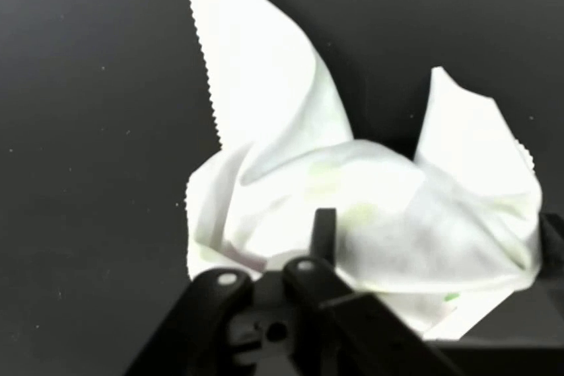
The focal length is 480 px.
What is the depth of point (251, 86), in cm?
18.9
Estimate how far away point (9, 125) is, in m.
0.23
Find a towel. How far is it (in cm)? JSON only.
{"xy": [362, 185], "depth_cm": 16.1}
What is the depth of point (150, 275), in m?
0.25
